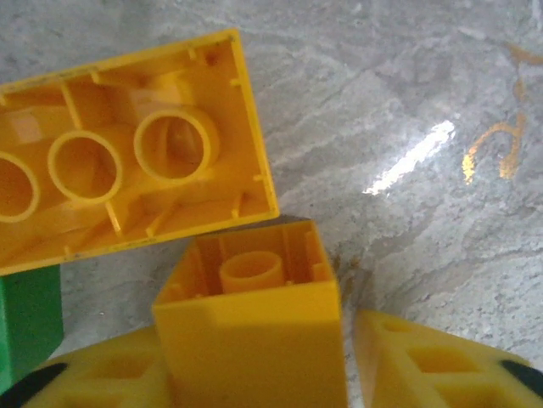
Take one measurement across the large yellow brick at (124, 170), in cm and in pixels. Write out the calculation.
True size ≈ 3.2 cm
Edges: (101, 62), (140, 245)
Size in pixels = √((140 - 101)² + (245 - 62)²) = 187 px
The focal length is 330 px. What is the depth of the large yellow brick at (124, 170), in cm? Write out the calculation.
Depth = focal length × true size / size in pixels = 330 × 3.2 / 187 = 5.6 cm
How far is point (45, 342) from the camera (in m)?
0.085
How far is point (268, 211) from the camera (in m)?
0.060
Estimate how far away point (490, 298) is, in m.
0.092
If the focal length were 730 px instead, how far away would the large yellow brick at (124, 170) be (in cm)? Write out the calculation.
Depth = focal length × true size / size in pixels = 730 × 3.2 / 187 = 12.5 cm
